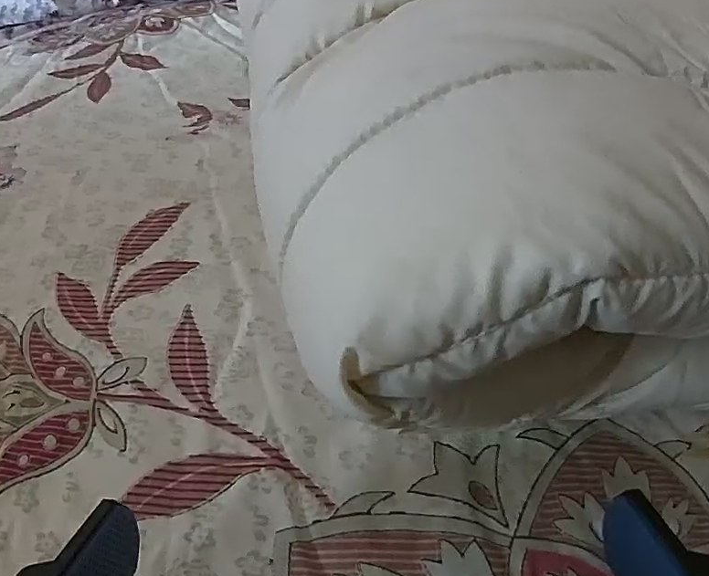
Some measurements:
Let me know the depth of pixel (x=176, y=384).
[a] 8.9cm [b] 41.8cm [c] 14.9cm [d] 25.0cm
[c]
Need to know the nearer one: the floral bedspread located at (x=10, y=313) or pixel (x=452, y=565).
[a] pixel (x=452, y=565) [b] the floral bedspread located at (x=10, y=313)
[a]
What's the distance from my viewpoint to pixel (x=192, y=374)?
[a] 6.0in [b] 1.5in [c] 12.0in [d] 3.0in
[a]
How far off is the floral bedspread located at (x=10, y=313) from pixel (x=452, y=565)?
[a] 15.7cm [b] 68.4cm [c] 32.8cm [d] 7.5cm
[a]
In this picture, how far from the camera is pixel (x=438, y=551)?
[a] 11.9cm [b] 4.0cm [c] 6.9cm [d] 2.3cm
[a]
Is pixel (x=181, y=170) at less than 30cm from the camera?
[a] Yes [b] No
[a]
